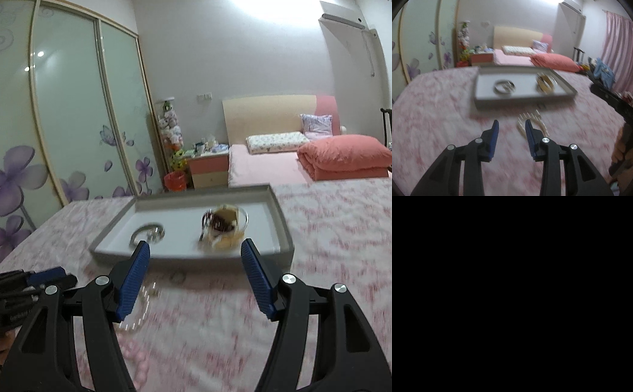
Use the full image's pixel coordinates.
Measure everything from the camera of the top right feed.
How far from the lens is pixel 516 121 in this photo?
0.20 metres

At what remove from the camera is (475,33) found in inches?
64.90

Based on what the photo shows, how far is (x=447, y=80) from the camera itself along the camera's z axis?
302 millimetres

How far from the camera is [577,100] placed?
11.88 inches

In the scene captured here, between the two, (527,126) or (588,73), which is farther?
(588,73)

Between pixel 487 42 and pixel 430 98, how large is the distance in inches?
82.04

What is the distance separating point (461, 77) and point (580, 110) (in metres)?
0.44

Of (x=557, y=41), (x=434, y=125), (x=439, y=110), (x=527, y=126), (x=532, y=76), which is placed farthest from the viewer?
(x=557, y=41)

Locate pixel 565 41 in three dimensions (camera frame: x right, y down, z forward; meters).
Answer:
(1.573, -1.669, 2.160)

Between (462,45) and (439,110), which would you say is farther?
(462,45)

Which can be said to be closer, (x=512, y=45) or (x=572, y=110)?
(x=572, y=110)

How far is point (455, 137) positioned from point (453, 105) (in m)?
0.09

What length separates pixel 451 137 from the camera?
0.485 ft

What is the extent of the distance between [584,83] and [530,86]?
1.361ft

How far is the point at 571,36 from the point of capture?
2.07 meters

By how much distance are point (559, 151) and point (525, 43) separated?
234.7cm

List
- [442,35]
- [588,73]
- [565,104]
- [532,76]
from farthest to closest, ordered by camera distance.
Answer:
1. [588,73]
2. [442,35]
3. [532,76]
4. [565,104]

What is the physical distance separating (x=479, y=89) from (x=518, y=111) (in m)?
0.14

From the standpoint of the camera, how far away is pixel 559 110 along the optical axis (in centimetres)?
24.5

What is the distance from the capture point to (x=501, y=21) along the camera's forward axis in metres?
1.60

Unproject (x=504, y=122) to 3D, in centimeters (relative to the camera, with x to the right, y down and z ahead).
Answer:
(-1.6, 5.1, 19.9)

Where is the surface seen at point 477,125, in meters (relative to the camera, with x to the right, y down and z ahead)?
(-0.073, 0.056, 0.182)

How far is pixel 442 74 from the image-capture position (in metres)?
0.34
